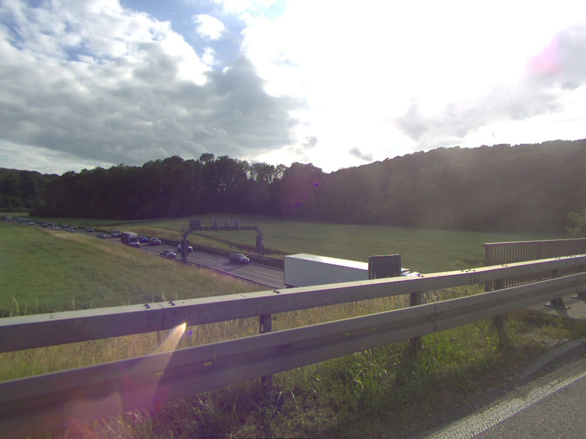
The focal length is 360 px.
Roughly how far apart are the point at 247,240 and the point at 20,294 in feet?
163

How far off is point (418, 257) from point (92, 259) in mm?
44896

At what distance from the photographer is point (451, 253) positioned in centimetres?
6108

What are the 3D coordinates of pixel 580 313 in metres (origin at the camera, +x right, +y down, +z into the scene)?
(4.21, 1.33, 5.46)

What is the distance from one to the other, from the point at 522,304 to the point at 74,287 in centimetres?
3111

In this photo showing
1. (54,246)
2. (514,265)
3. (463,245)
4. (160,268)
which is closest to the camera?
(514,265)

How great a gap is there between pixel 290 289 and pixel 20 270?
28162 millimetres

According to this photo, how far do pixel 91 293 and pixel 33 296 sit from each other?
367 cm

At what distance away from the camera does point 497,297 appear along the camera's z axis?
4.67 meters

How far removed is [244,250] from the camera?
6278 cm

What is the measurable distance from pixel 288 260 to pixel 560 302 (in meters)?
31.9

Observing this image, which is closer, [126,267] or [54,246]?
[126,267]

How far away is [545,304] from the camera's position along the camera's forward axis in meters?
6.00

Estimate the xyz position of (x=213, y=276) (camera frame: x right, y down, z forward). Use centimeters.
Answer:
(-868, 589, 3883)

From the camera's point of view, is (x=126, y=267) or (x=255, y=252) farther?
(x=255, y=252)

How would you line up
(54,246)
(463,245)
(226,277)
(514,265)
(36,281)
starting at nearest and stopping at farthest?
1. (514,265)
2. (36,281)
3. (226,277)
4. (54,246)
5. (463,245)

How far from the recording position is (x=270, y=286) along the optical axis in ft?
103

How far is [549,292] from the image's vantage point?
6.63m

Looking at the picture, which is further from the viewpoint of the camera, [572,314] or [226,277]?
[226,277]

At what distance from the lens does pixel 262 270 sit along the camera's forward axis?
4897cm

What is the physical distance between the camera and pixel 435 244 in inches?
2698

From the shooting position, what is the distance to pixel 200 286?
94.9 ft

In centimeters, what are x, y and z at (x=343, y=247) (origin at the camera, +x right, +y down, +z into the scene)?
(893, 476, 6427)
